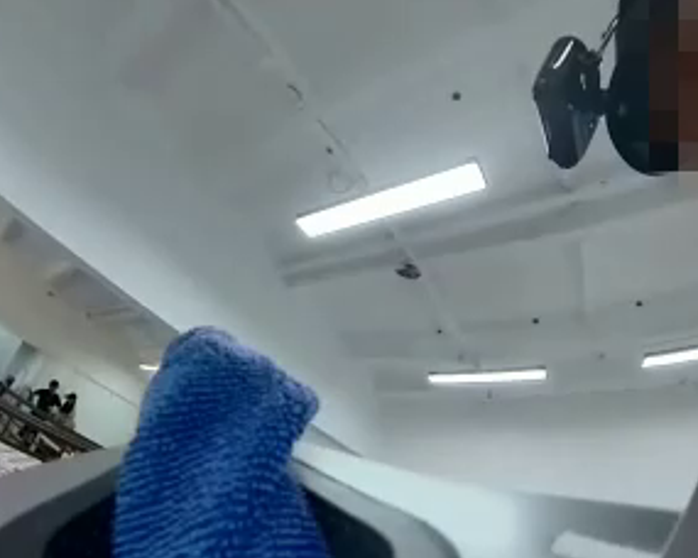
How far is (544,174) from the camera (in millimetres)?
2810

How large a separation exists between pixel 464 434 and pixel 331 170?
12.207 ft

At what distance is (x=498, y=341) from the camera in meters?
4.34

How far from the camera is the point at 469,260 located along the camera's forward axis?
3521mm

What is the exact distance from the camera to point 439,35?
2.18m

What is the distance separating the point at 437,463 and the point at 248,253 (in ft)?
11.58

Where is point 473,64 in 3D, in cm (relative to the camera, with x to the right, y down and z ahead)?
(88.0, -133.9, 229.6)

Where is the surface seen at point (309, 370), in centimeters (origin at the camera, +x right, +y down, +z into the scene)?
(-41.3, 105.1, 422.9)

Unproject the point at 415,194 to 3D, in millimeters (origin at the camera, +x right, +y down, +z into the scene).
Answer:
(382, -468, 2148)

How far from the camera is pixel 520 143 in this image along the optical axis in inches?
104.64

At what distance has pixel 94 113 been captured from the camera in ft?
7.63

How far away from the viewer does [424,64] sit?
2.34 meters

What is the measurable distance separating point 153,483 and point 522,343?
185.61 inches

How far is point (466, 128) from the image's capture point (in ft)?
8.67

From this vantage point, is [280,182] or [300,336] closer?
[280,182]

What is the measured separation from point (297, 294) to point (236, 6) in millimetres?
2993

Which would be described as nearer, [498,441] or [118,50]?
[118,50]

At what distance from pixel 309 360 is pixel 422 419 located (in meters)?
1.96

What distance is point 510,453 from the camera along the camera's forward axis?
174.64 inches

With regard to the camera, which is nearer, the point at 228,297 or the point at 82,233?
the point at 82,233

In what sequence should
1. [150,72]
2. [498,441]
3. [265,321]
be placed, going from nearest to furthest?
[150,72] → [265,321] → [498,441]

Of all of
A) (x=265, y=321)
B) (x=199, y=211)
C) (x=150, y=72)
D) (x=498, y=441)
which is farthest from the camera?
(x=498, y=441)

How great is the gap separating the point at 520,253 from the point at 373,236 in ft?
4.24
